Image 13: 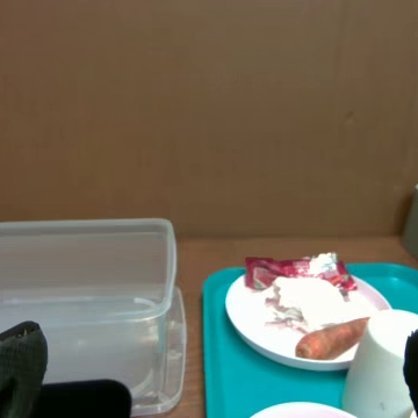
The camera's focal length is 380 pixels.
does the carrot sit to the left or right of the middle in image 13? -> Right
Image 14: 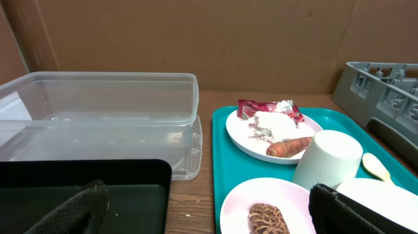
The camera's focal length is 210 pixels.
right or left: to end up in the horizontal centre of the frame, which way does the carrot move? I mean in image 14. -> Left
